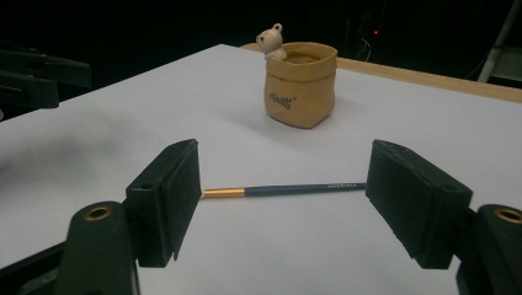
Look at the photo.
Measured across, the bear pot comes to 7.6 centimeters.
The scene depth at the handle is 22.8 centimeters.
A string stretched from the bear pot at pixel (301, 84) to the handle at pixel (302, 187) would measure 11.0 centimeters.
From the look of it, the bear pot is 27.4 centimeters from the camera.
